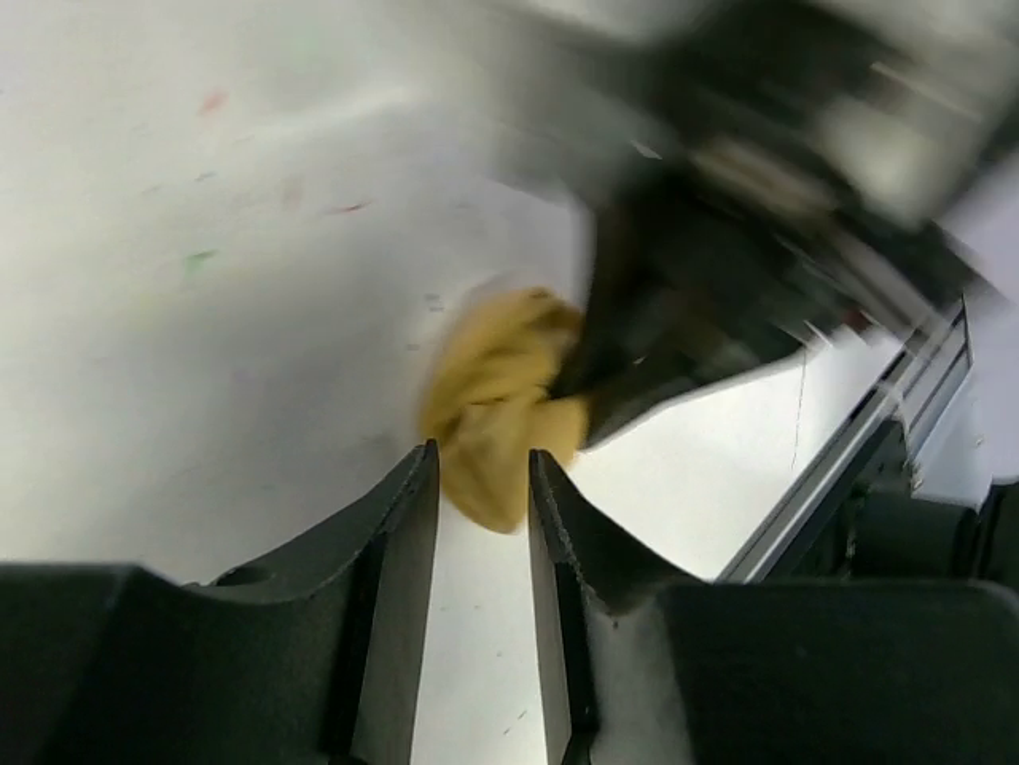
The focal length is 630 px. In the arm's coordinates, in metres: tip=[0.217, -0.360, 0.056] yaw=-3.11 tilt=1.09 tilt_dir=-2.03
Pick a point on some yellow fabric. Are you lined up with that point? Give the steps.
Yellow fabric: at (489, 413)
Where the gripper would land if it went straight down: (381, 446)
Gap right in the image ≈ 0.025 m
Gap up in the image ≈ 0.010 m
Image right, in the arm's axes = (cos(yaw), sin(yaw)) = (cos(-3.11), sin(-3.11)) = (-1.000, -0.032)
Image up, in the arm's axes = (-sin(yaw), cos(yaw)) = (0.032, -1.000)
Move = gap right · image right + gap up · image up = 0.025 · (-1.000, -0.032) + 0.010 · (0.032, -1.000) = (-0.025, -0.011) m
Target = tip + move = (0.217, -0.360) + (-0.025, -0.011) = (0.192, -0.371) m
Length of the move = √((-0.025)² + (-0.011)²) = 0.027 m
Lined up (within 0.02 m)? 0.027 ≥ 0.02, so no
